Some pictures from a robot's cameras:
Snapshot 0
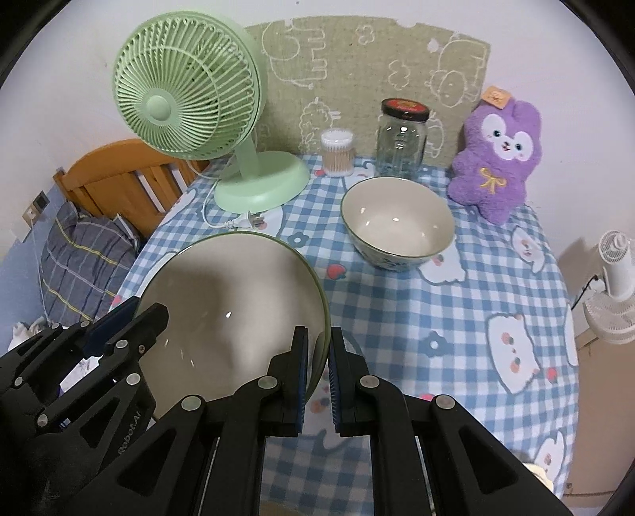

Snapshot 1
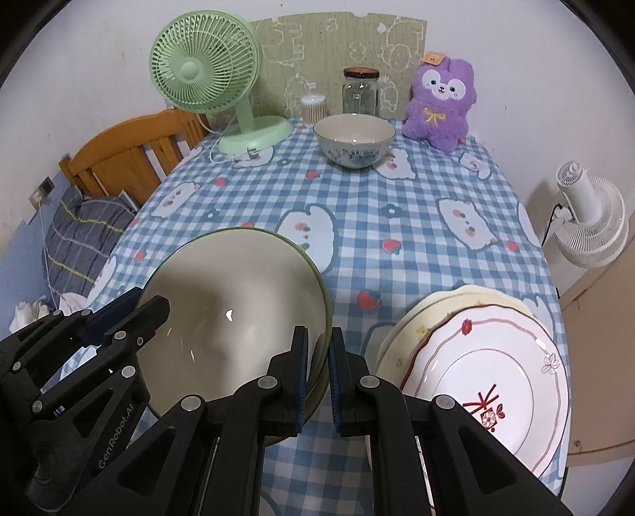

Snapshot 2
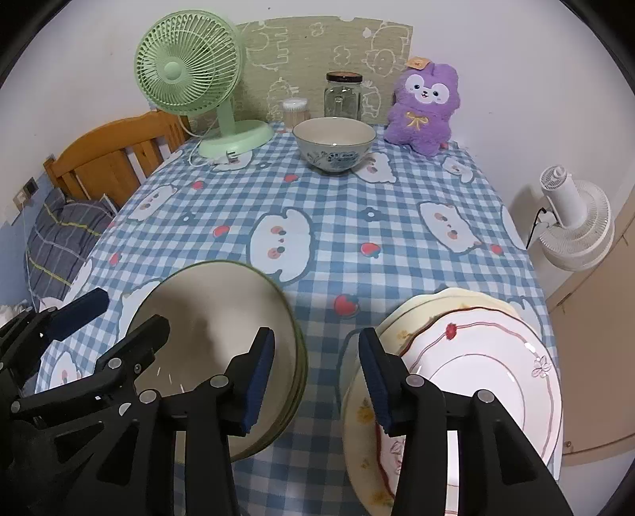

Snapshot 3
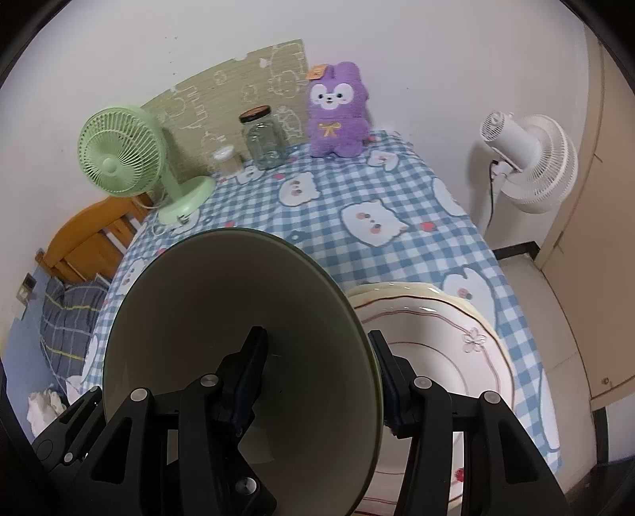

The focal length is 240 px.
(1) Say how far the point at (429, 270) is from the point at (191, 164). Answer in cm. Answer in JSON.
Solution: {"estimate_cm": 62.7}
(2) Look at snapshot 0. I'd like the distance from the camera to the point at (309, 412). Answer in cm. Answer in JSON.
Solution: {"estimate_cm": 20.4}
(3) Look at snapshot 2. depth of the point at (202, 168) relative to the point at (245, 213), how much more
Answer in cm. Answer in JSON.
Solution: {"estimate_cm": 8.5}
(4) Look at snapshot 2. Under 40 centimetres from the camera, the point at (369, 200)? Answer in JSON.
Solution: {"estimate": true}
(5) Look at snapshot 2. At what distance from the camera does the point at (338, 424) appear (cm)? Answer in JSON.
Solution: {"estimate_cm": 16.9}
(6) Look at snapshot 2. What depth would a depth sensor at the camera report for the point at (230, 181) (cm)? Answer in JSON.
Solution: {"estimate_cm": 36.7}
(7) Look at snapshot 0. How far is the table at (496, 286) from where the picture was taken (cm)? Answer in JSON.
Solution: {"estimate_cm": 25.7}
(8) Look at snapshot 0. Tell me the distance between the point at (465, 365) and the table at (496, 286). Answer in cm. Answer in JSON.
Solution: {"estimate_cm": 12.1}
